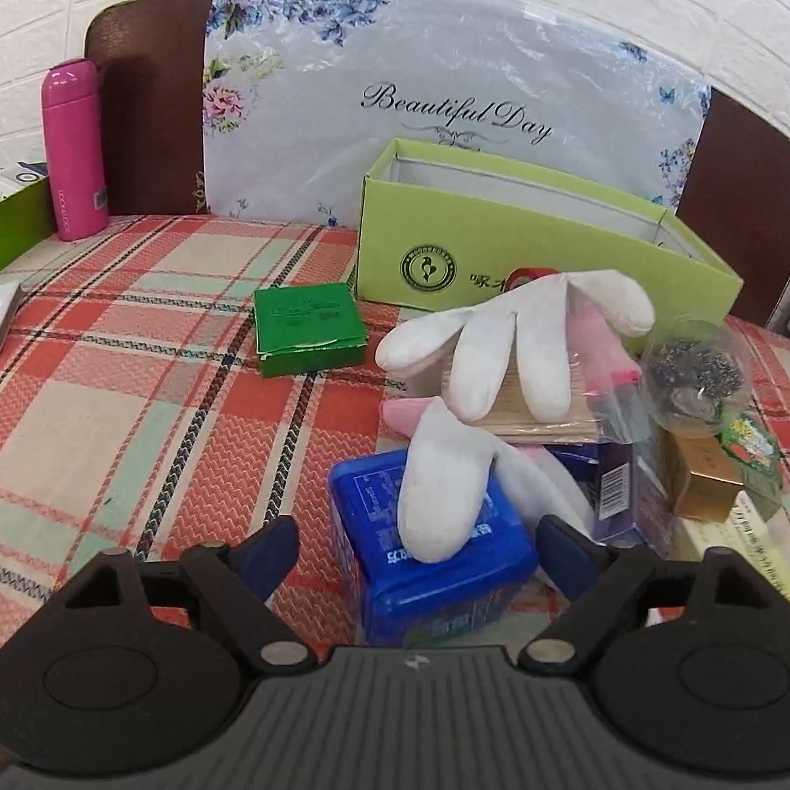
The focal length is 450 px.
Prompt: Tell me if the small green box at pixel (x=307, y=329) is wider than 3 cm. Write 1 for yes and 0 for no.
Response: 1

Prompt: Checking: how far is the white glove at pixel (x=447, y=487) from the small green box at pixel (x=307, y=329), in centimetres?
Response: 15.4 cm

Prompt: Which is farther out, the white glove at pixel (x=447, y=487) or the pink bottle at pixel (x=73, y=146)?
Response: the pink bottle

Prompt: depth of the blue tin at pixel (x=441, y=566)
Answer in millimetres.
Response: 124 mm

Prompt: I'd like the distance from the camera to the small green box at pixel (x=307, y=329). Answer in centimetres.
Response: 24.6 cm

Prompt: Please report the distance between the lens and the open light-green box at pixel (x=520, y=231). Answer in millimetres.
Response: 259 mm

